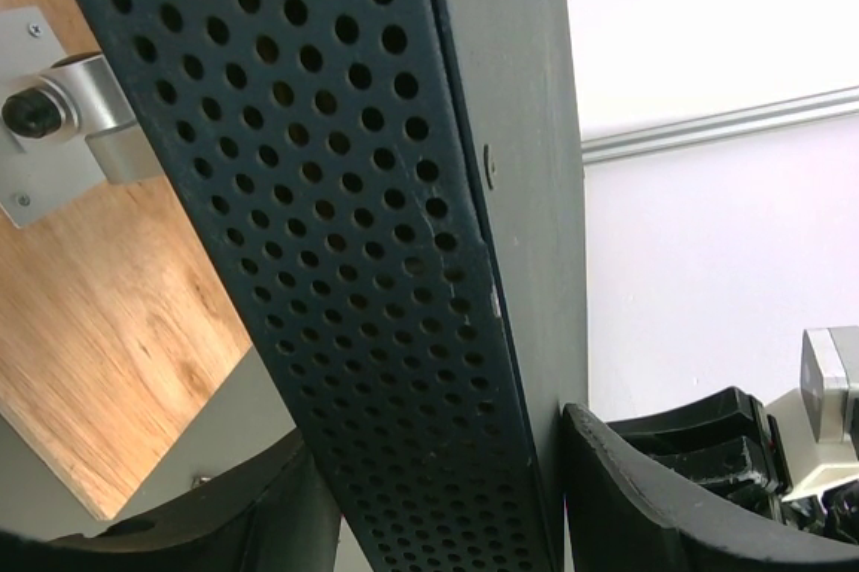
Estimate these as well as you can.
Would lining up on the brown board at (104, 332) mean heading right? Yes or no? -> No.
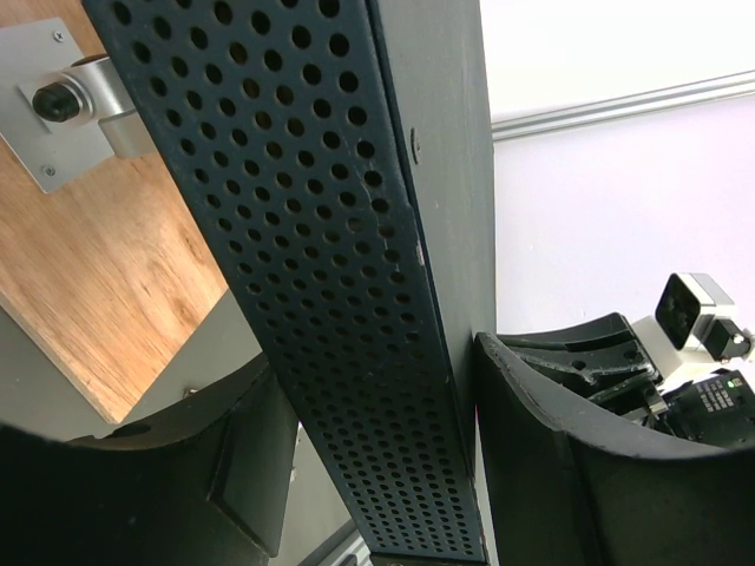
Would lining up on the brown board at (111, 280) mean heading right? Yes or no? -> No.
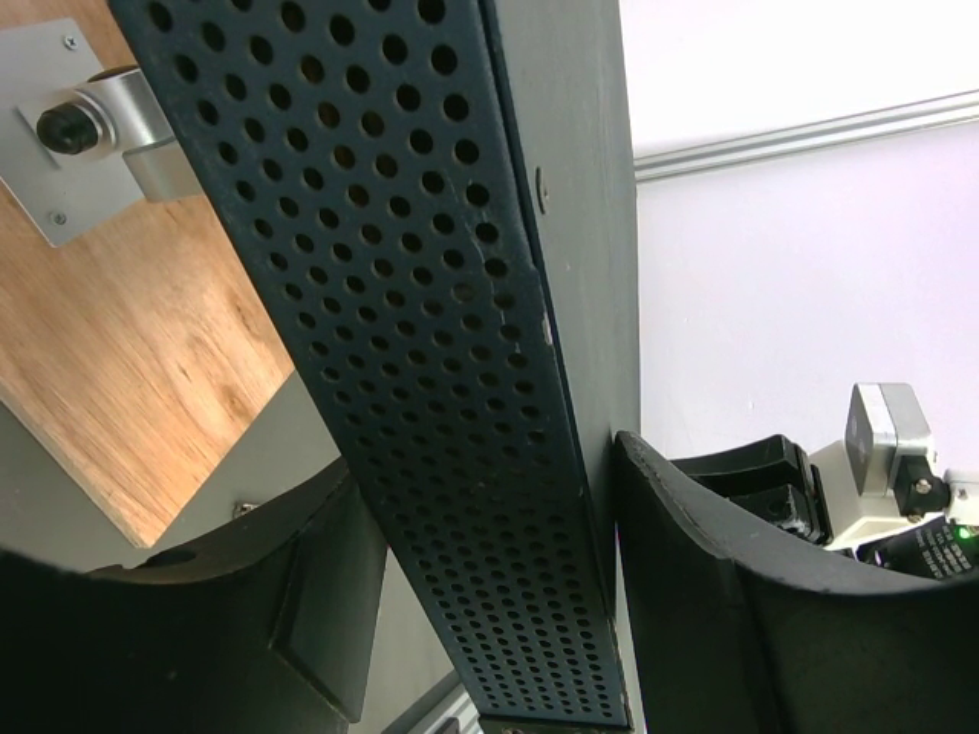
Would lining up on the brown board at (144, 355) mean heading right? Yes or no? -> No.
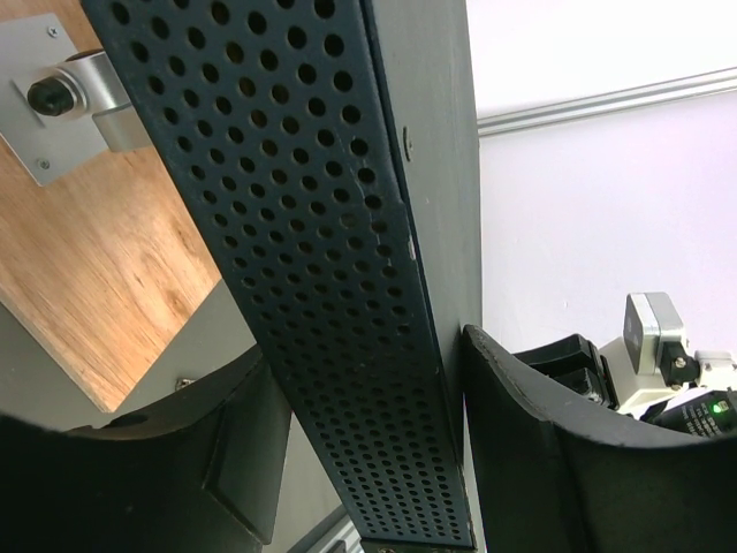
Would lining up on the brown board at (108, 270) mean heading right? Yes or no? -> No.
